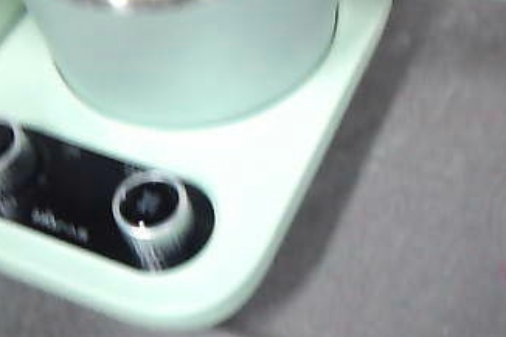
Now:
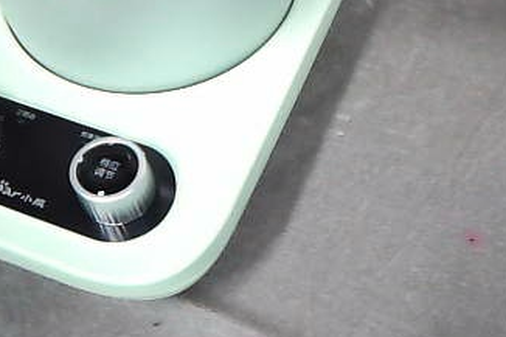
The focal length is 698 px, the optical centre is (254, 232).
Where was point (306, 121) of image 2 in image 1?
[343, 157]
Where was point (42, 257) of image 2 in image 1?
[84, 286]
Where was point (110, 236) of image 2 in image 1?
[151, 268]
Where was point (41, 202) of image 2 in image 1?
[84, 235]
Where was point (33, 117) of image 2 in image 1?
[78, 153]
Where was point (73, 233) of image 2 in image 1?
[114, 265]
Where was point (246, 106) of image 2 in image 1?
[283, 141]
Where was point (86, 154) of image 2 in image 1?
[128, 187]
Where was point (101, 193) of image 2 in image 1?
[142, 226]
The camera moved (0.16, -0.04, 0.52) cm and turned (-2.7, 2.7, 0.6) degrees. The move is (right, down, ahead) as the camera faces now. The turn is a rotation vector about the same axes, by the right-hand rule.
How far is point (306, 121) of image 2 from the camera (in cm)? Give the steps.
Same point in image 1: (343, 157)
Lens distortion: small
Corrected for the turn = (343, 157) rotated by (2.7, -2.7, -0.6) degrees = (309, 123)
Shift in x = 309 − 306 = 3 px, too small to triangulate
Estimated depth ≈ 39.0 cm
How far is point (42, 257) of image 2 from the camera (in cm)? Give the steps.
Same point in image 1: (84, 286)
Lens distortion: small
Corrected for the turn = (84, 286) rotated by (2.7, -2.7, -0.6) degrees = (50, 255)
Shift in x = 50 − 42 = 8 px, too small to triangulate
Estimated depth ≈ 29.8 cm
